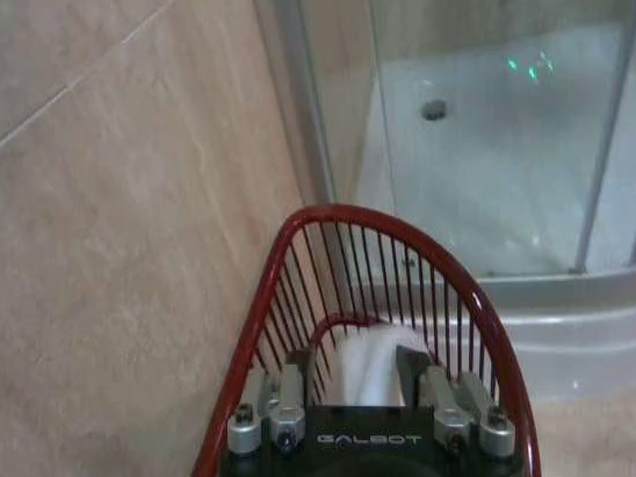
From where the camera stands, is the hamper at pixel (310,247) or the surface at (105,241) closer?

surface at (105,241)

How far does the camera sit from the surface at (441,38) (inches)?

17.0

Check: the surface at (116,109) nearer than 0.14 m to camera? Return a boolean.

false

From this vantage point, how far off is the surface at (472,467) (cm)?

11.3

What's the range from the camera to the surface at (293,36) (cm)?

42.6

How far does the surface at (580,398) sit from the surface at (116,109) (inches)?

29.7

